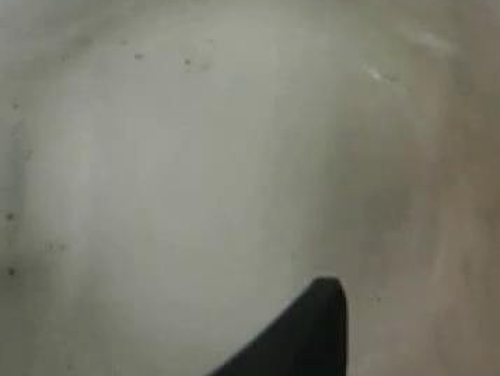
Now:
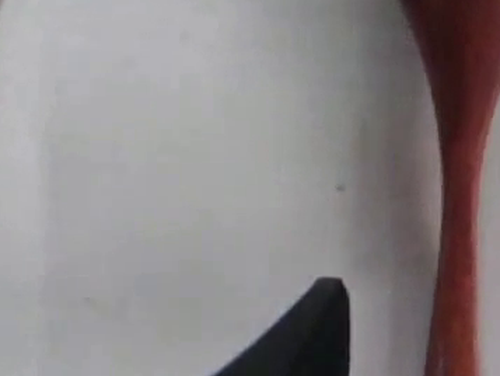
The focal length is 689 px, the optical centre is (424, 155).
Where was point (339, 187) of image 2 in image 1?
out of view
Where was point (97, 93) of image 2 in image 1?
out of view
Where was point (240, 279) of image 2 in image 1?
out of view
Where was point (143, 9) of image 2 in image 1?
out of view
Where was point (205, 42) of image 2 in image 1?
out of view
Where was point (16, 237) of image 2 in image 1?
out of view
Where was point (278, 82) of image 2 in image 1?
out of view
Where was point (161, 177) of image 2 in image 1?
out of view
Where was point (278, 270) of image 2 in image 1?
out of view
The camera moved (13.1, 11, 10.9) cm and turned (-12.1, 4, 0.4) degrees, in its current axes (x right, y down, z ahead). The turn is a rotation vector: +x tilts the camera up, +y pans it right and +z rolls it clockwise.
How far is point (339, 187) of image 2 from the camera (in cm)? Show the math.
In image 1: out of view, so can't triangulate
Depth by eye ~ 13.7 cm
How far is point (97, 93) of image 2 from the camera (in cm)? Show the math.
In image 1: out of view, so can't triangulate
Depth by eye ~ 12.1 cm
